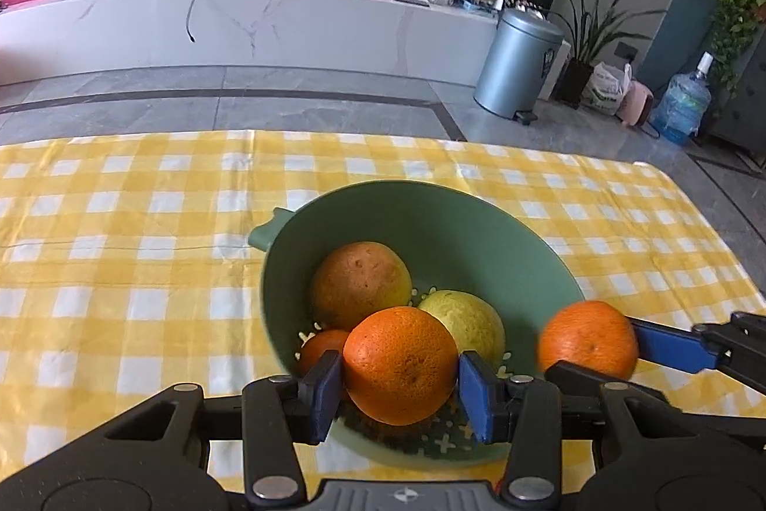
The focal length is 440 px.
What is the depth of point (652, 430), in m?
0.080
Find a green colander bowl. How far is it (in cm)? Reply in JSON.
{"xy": [479, 241], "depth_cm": 31.7}
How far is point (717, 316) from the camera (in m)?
0.426
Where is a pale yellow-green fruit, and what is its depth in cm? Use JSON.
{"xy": [469, 319], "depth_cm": 25.2}
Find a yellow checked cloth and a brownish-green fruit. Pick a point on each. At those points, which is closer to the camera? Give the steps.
Yellow checked cloth: pixel (111, 230), depth ~ 30.1 cm
Brownish-green fruit: pixel (360, 285), depth ~ 25.9 cm
Compare the depths: 25.9 < 30.1
Closer: brownish-green fruit
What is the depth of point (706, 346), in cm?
15.6
